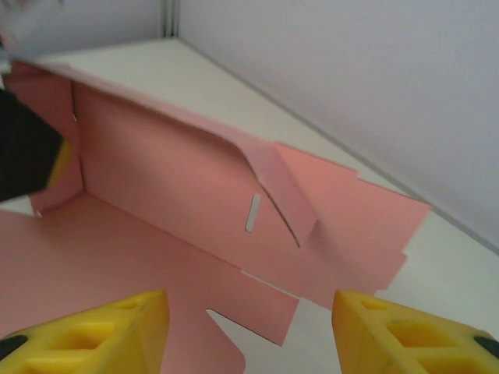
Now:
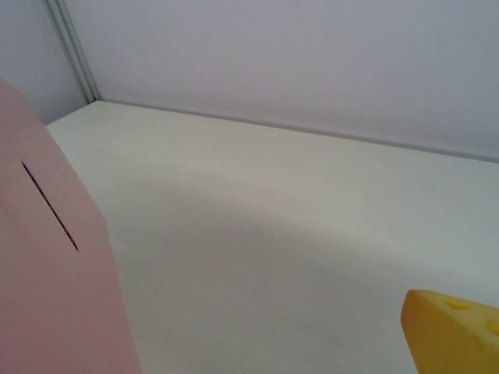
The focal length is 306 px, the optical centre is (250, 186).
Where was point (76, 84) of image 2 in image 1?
[159, 11]
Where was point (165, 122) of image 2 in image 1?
[236, 95]
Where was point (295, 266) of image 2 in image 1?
[321, 322]
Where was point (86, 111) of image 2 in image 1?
[160, 46]
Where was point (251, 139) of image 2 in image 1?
[316, 154]
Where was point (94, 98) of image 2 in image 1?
[172, 32]
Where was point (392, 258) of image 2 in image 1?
hidden
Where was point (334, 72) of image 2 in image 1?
[430, 125]
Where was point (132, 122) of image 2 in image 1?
[203, 80]
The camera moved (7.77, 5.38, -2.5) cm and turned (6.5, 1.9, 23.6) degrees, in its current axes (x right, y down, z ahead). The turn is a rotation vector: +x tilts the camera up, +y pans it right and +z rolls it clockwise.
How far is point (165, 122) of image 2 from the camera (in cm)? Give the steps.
Match in image 1: (236, 95)
Lens distortion: small
Corrected for the turn = (236, 95) rotated by (-6.5, -1.9, -23.6) degrees = (199, 145)
Shift in x = 199 − 165 = 34 px
Pixels from centre = 199 − 250 = -51 px
Depth = (focal length × move right − pixels from centre × move ahead) / shift = (306 × 7.77 − (-51) × (-2.5)) / 34 = (2377.62 − 127.5) / 34 = 2250.12 / 34 = 66.2 cm
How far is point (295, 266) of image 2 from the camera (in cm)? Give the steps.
Match in image 1: (321, 322)
Lens distortion: small
Corrected for the turn = (321, 322) rotated by (-6.5, -1.9, -23.6) degrees = (372, 323)
Shift in x = 372 − 295 = 77 px
Pixels from centre = 372 − 250 = 122 px
Depth = (focal length × move right − pixels from centre × move ahead) / shift = (306 × 7.77 − 122 × (-2.5)) / 77 = (2377.62 − (-305)) / 77 = 2682.62 / 77 = 34.8 cm
